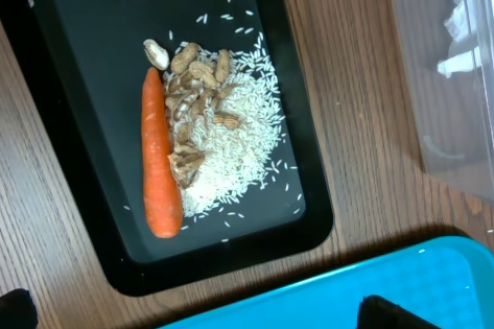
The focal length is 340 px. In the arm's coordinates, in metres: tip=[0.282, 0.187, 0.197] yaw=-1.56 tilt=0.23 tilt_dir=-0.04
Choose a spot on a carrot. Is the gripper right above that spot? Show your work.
Carrot: at (162, 198)
Spot straight below the gripper: (194, 181)
Gap right in the image ≈ -0.025 m
Gap up in the image ≈ -0.013 m
Image right, in the arm's axes = (cos(yaw), sin(yaw)) = (cos(-1.56), sin(-1.56)) = (0.011, -1.000)
Image up, in the arm's axes = (-sin(yaw), cos(yaw)) = (1.000, 0.011)
Move = gap right * image right + gap up * image up = -0.025 * (0.011, -1.000) + (-0.013) * (1.000, 0.011) = (-0.013, 0.025) m
Goal = tip + move = (0.282, 0.187) + (-0.013, 0.025) = (0.269, 0.212) m
Length of the move = sqrt((-0.013)^2 + 0.025^2) = 0.028 m
Lined up (within 0.02 m)? 0.028 >= 0.02, so no
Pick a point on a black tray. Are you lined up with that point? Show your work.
Black tray: at (76, 38)
Spot straight below the gripper: (194, 181)
Gap right in the image ≈ -0.094 m
Gap up in the image ≈ 0.111 m
Image right, in the arm's axes = (cos(yaw), sin(yaw)) = (cos(-1.56), sin(-1.56)) = (0.011, -1.000)
Image up, in the arm's axes = (-sin(yaw), cos(yaw)) = (1.000, 0.011)
Move = gap right * image right + gap up * image up = -0.094 * (0.011, -1.000) + 0.111 * (1.000, 0.011) = (0.110, 0.095) m
Goal = tip + move = (0.282, 0.187) + (0.110, 0.095) = (0.392, 0.282) m
Length of the move = sqrt(0.110^2 + 0.095^2) = 0.145 m
Lined up (within 0.02 m)? 0.145 >= 0.02, so no
